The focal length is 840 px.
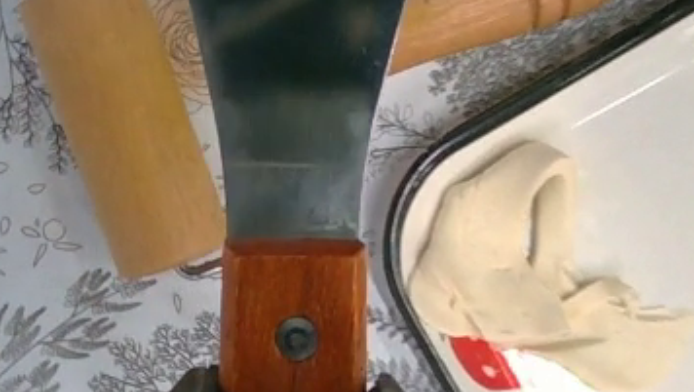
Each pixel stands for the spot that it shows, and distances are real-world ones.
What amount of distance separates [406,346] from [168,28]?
14.2 centimetres

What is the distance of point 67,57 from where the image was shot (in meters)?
0.26

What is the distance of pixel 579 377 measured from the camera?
0.31m

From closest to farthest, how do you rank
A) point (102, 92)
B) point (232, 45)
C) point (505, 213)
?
point (232, 45)
point (102, 92)
point (505, 213)

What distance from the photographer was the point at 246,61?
0.372 ft

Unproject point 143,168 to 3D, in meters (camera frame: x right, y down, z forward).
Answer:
(-0.064, -0.008, 0.262)

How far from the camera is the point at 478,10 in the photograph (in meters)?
0.28

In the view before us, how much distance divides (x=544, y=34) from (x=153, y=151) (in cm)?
14.3

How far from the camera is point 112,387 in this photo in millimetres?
303

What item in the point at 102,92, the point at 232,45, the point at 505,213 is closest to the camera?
the point at 232,45

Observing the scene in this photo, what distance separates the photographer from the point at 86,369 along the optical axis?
30.2 centimetres

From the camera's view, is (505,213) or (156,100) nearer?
(156,100)

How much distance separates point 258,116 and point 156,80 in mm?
159

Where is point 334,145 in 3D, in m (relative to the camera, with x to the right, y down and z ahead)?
(-0.002, -0.007, 0.118)

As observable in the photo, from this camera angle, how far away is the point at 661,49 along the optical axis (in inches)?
11.93

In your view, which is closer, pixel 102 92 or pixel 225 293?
pixel 225 293

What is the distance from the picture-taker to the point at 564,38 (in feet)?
1.00

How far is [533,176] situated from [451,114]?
37 millimetres

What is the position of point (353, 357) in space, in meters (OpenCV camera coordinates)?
(0.001, 0.023, 0.119)

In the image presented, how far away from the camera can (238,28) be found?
0.366ft

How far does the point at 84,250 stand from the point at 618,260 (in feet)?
0.64

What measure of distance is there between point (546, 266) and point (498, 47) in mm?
79

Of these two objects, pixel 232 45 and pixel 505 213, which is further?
pixel 505 213
